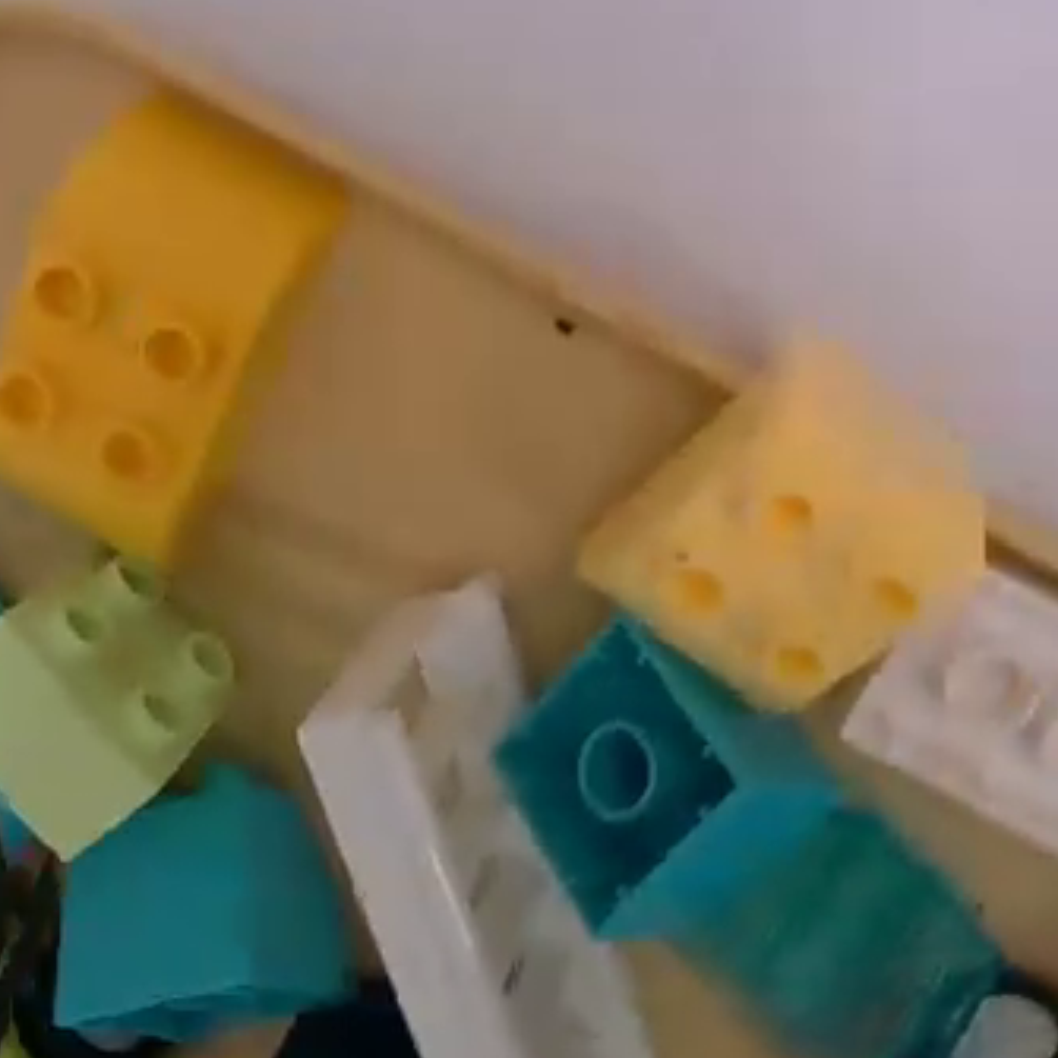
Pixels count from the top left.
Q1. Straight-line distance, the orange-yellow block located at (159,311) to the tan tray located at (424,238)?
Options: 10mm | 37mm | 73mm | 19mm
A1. 37mm

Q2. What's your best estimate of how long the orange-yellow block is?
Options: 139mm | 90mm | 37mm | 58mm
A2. 58mm

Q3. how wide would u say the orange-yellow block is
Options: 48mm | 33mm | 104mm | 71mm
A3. 33mm

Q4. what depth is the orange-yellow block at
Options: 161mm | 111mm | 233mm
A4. 161mm

